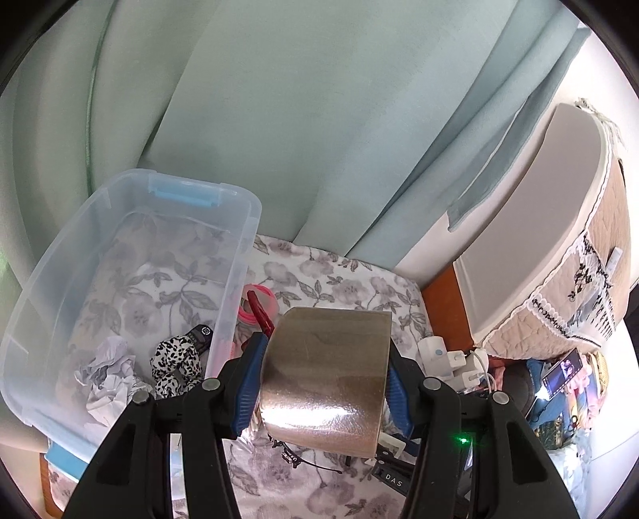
At which pixel can you see the bin, and how far away, in m?
Answer: (132, 288), 0.300 meters
